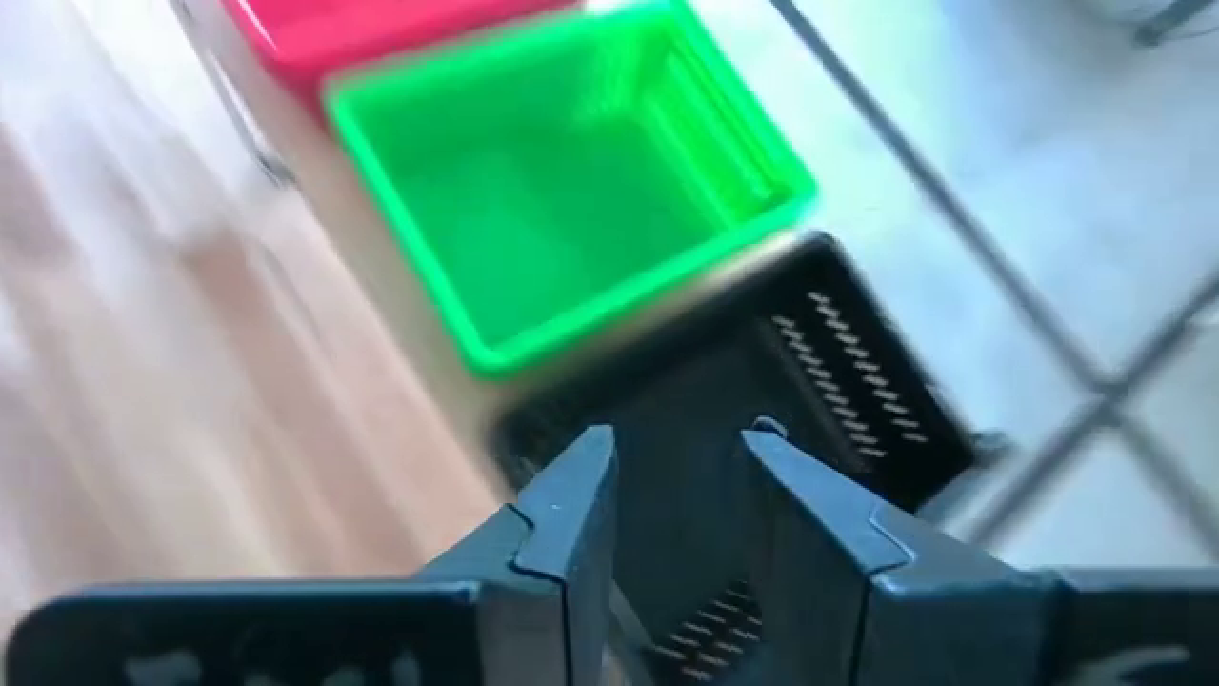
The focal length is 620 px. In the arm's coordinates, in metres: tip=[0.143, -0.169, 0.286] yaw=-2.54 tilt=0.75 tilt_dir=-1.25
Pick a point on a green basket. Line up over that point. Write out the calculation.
Green basket: pixel (578, 162)
Going straight down, the gripper lands at: (516, 538)
Error right in the picture ≈ 0.006 m
Error up in the picture ≈ 0.175 m
Picture right, in the arm's axes = (cos(yaw), sin(yaw)) = (cos(-2.54), sin(-2.54)) = (-0.824, -0.566)
Picture up, in the arm's axes = (-sin(yaw), cos(yaw)) = (0.566, -0.824)
Move = error right × picture right + error up × picture up = 0.006 × (-0.824, -0.566) + 0.175 × (0.566, -0.824) = (0.094, -0.148) m
Goal = tip + move = (0.143, -0.169) + (0.094, -0.148) = (0.237, -0.317) m
Distance to move = √(0.094² + (-0.148)²) = 0.175 m
Lined up to begin with (within 0.02 m)? 0.175 ≥ 0.02, so no
